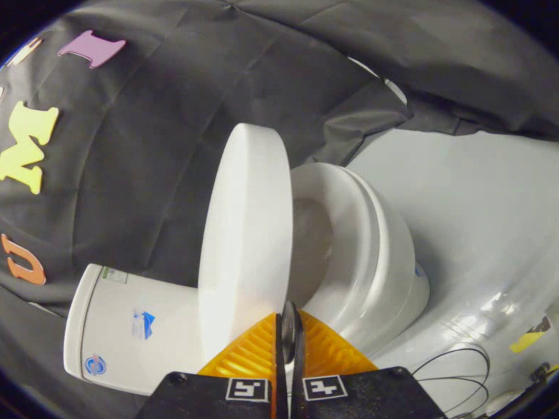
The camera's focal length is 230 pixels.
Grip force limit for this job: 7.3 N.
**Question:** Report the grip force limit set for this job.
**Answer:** 7.3 N

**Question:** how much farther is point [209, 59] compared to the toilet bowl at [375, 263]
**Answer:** 429 mm.

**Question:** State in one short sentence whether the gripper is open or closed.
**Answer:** The gripper is closed, or very nearly so.

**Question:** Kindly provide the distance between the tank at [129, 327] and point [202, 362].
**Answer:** 183 mm.

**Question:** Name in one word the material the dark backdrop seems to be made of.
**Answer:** Fabric

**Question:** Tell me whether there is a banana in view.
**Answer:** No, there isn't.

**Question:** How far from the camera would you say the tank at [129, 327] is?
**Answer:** 352 mm.

